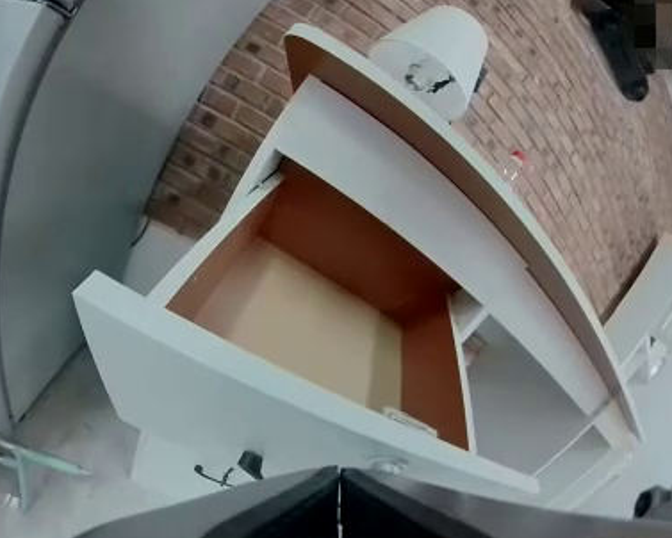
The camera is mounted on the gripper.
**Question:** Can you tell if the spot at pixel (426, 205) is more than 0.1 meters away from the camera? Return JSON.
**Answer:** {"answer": true}

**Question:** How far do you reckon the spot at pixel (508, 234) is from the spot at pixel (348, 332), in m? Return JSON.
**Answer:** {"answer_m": 0.237}

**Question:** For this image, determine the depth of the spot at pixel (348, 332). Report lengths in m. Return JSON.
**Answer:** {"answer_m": 0.363}

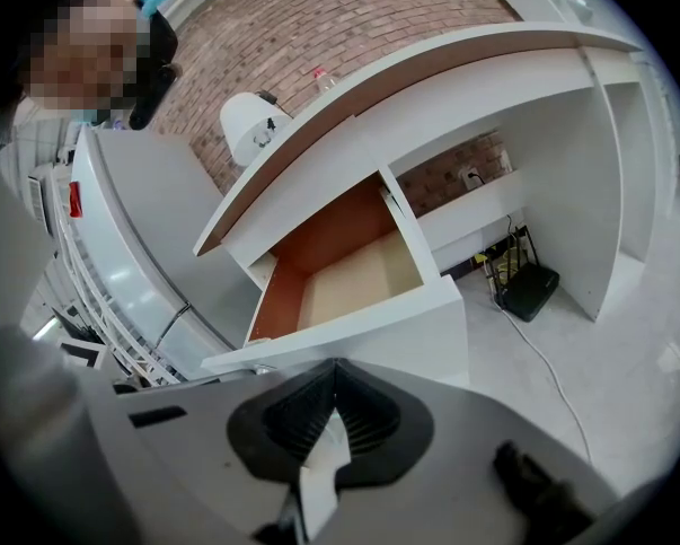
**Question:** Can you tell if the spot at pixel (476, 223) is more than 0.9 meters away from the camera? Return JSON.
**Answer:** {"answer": false}

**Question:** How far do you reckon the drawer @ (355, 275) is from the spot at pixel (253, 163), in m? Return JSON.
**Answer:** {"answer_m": 0.260}

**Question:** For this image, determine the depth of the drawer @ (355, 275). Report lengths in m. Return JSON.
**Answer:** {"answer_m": 0.344}

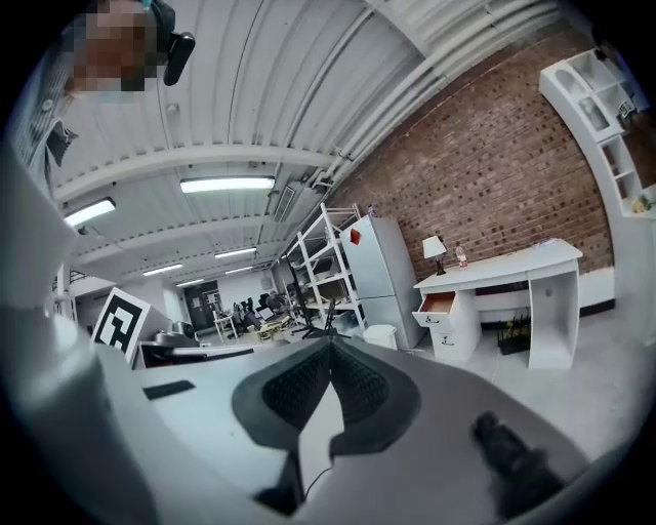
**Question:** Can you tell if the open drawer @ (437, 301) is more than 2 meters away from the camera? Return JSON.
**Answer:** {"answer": false}

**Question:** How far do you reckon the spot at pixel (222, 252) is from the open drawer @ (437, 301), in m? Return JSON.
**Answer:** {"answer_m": 4.941}

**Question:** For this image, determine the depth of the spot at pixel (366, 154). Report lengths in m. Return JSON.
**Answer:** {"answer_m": 2.083}

